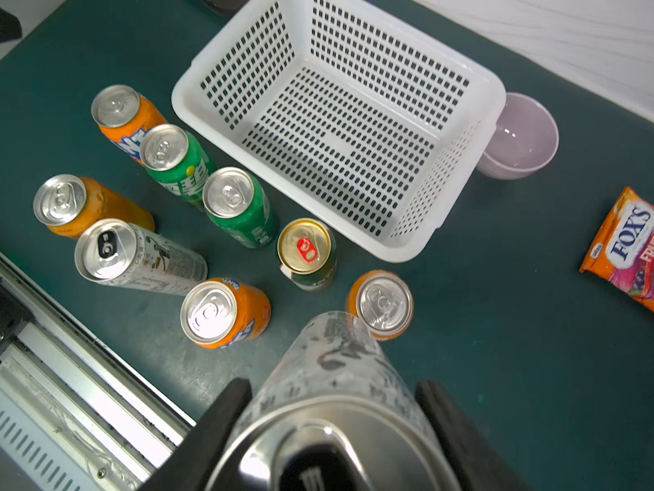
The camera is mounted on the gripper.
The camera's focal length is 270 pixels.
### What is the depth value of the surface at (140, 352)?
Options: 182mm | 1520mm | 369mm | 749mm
369mm

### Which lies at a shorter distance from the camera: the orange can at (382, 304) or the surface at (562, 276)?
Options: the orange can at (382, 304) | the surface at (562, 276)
the orange can at (382, 304)

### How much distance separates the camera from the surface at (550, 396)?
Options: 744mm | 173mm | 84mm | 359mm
359mm

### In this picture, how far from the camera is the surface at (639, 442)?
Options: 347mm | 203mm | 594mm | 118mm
347mm

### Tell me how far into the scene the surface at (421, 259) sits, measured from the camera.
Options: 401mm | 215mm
401mm

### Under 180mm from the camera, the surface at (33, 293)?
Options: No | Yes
No

